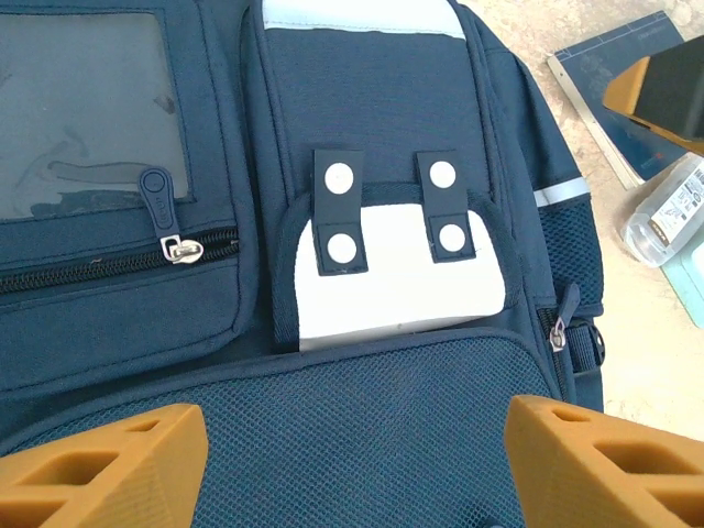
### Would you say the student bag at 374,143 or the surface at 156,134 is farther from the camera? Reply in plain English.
Looks like the student bag at 374,143.

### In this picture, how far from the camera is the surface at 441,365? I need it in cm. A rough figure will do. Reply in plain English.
Depth: 19 cm.

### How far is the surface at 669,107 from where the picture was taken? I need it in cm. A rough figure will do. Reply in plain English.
Looks like 26 cm.

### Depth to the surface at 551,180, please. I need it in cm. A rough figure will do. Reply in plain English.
Roughly 26 cm from the viewpoint.

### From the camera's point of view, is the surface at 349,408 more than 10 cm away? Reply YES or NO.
YES

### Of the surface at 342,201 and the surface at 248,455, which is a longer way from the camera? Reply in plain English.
That's the surface at 342,201.

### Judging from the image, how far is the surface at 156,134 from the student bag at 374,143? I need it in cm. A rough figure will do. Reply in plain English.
About 10 cm apart.

